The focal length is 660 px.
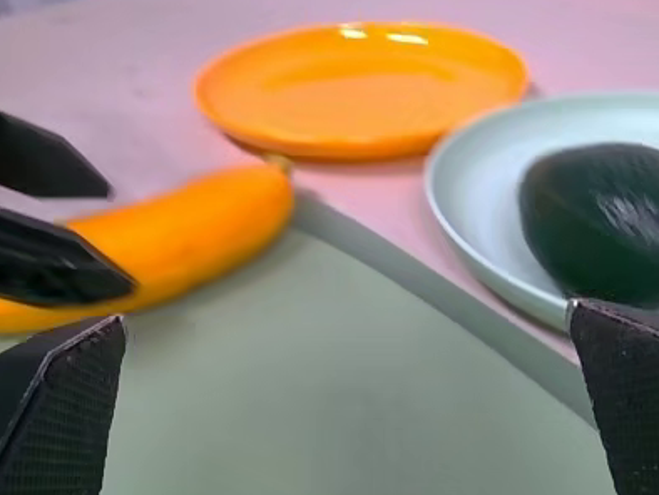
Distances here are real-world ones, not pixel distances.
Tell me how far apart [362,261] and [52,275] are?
0.391 feet

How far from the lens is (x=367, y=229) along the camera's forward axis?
282 millimetres

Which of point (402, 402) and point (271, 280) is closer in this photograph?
point (402, 402)

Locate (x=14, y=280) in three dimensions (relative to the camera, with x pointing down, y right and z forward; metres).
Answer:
(0.010, -0.097, 0.197)

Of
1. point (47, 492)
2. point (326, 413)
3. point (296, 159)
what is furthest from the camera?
point (296, 159)

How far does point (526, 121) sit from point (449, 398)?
0.18m

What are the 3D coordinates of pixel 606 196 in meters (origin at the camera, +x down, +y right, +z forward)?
(-0.016, 0.088, 0.217)

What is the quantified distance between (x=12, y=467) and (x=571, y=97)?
1.081 ft

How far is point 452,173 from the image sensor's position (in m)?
0.29

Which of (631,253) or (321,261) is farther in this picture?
(321,261)

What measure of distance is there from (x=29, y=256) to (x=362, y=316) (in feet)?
0.37

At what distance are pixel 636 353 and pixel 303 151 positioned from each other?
0.26 meters

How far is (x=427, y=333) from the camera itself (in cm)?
22.8

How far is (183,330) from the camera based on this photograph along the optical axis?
0.23m

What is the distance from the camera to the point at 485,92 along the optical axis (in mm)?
400

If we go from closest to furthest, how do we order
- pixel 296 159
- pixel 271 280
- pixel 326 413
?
pixel 326 413
pixel 271 280
pixel 296 159

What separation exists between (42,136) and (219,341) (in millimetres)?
122

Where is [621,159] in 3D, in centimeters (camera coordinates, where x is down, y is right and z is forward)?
(-2.9, 9.7, 22.7)

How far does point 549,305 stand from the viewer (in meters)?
0.21

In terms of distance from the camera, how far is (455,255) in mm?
266

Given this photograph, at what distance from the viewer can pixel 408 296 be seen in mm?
245

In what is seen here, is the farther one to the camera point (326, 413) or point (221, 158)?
point (221, 158)

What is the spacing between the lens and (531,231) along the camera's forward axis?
238 millimetres
